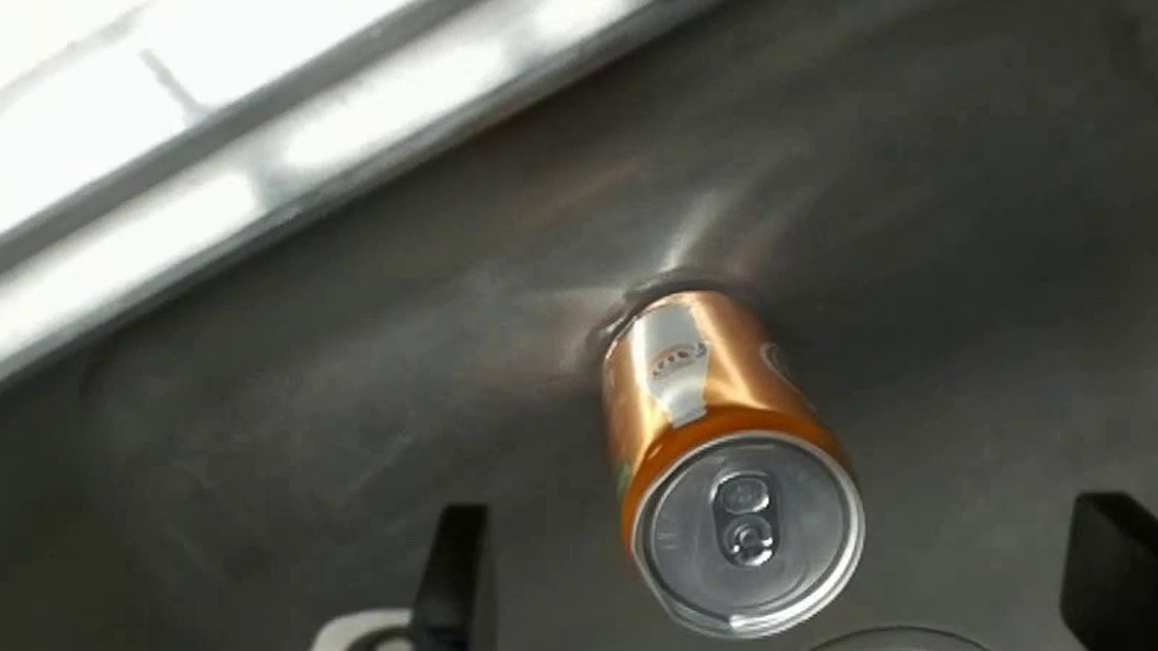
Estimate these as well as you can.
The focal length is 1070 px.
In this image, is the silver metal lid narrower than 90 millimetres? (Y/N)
Y
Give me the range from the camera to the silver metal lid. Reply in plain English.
The silver metal lid has a depth from the camera of 254 millimetres.
